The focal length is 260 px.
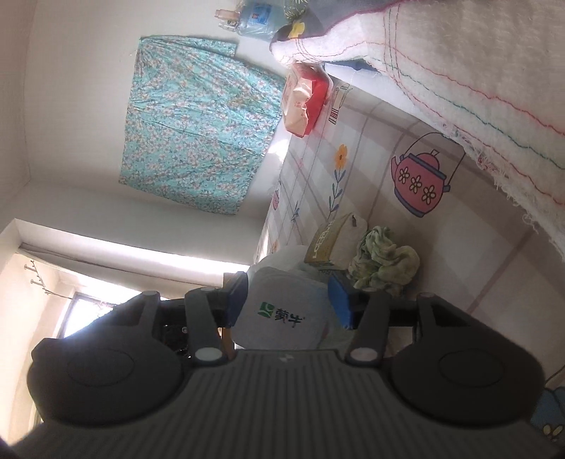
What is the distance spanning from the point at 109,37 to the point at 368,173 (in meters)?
2.306

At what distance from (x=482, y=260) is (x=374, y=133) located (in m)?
0.182

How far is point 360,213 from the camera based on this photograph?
0.276m

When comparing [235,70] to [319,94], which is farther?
[235,70]

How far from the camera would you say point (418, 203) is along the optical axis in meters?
0.190

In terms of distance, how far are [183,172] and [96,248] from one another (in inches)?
41.44

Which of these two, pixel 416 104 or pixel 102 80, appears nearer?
pixel 416 104

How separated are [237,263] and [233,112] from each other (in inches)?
47.66

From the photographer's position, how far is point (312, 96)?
40.8 centimetres

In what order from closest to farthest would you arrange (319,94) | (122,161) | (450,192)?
(450,192), (319,94), (122,161)

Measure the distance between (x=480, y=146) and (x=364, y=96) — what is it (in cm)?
20.9

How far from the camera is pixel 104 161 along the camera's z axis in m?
2.010

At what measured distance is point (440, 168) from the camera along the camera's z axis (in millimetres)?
170

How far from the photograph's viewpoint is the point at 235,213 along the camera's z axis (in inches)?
98.11

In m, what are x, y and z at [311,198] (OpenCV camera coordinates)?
(0.042, -0.030, 0.431)

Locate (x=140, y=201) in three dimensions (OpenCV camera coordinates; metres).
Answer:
(-1.433, -0.153, 2.295)

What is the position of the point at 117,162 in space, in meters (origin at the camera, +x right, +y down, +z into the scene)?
(-1.577, -0.508, 2.050)

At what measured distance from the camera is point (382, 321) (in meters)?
0.070

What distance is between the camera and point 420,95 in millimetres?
146

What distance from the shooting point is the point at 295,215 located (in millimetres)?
501

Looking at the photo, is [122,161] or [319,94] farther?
[122,161]

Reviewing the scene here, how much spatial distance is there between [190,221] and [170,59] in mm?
1440

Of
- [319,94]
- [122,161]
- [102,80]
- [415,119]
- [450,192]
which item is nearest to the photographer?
[450,192]
